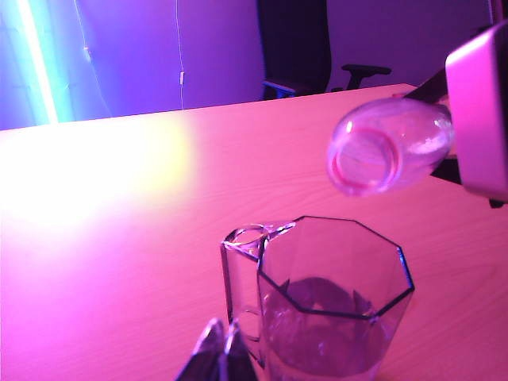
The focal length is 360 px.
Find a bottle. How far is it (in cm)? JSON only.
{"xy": [392, 140], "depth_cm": 16.5}
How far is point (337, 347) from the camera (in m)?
0.17
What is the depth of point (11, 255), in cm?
34.2
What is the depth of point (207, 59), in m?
1.87
